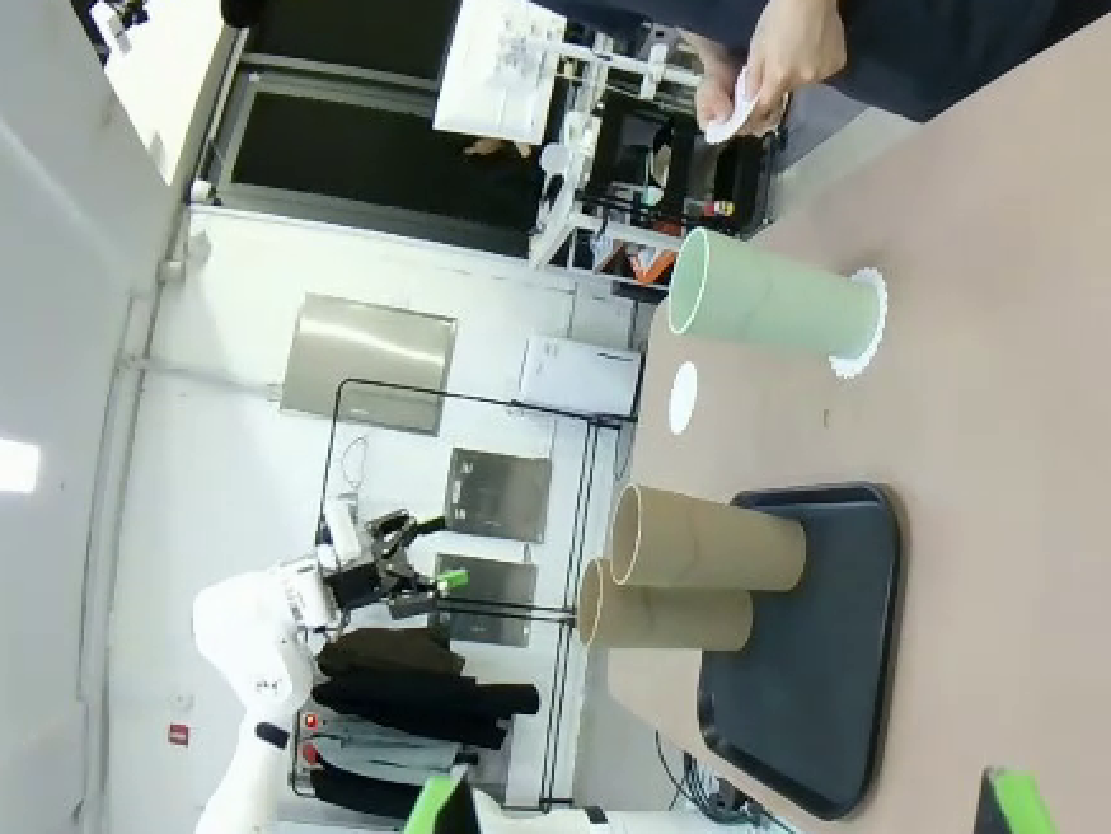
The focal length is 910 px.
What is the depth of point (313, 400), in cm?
430.1
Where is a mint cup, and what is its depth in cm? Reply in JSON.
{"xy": [733, 293], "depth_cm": 67.6}
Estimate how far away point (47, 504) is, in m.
3.15
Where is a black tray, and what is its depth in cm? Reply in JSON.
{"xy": [789, 708], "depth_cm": 78.6}
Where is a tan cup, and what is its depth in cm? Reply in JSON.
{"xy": [669, 537], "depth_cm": 74.0}
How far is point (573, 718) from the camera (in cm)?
473.2
